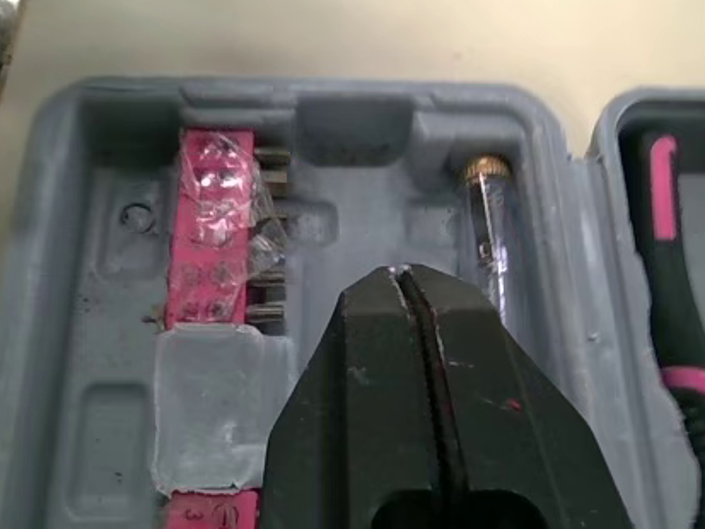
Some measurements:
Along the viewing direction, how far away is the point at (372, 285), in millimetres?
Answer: 86 millimetres.
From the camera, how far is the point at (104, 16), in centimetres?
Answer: It's 18.0 centimetres away.
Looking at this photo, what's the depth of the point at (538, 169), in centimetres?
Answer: It's about 14.7 centimetres away.
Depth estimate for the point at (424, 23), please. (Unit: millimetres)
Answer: Somewhere near 183 millimetres.
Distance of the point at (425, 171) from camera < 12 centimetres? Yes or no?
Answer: no
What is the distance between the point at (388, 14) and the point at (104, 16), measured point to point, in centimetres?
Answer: roughly 7.9 centimetres
